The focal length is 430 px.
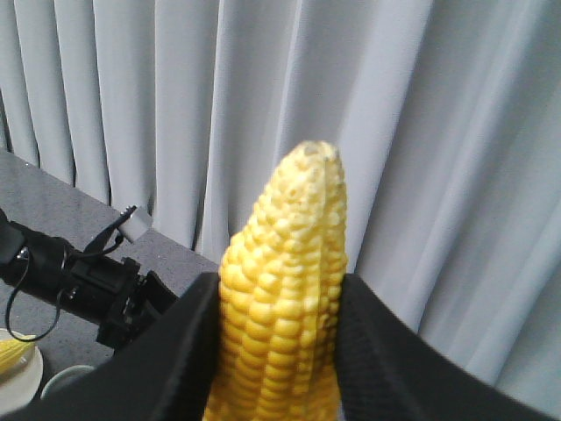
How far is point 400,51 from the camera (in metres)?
0.50

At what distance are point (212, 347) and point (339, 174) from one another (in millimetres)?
50

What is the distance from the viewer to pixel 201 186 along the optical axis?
32.80 inches

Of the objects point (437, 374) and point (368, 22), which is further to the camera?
point (368, 22)

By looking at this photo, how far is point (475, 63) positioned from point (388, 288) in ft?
1.21

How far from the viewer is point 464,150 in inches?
20.53

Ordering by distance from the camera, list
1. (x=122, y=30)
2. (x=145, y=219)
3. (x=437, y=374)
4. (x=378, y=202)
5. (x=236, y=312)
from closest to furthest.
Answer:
(x=437, y=374)
(x=236, y=312)
(x=145, y=219)
(x=378, y=202)
(x=122, y=30)

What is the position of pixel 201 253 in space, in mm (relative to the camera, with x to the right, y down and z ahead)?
(-162, 122, 911)

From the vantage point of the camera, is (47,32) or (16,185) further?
(16,185)

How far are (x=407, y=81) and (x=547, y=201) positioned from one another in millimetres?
219

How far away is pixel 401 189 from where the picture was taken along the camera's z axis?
62.0cm

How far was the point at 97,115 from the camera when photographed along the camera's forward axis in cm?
86.1

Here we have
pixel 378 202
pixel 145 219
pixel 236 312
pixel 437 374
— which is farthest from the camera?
pixel 378 202

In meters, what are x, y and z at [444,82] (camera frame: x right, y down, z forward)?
(0.202, -0.138, 0.527)

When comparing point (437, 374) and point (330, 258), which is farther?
point (330, 258)

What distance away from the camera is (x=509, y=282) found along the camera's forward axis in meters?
0.58

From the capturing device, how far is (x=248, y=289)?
0.339 ft

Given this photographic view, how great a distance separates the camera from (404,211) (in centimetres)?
63.1

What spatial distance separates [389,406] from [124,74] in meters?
0.79

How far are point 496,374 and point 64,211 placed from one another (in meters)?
0.91

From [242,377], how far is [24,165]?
1.19 metres

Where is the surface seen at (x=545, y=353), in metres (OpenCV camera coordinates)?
(0.372, 0.220, 0.606)

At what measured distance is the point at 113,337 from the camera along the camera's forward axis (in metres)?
0.42
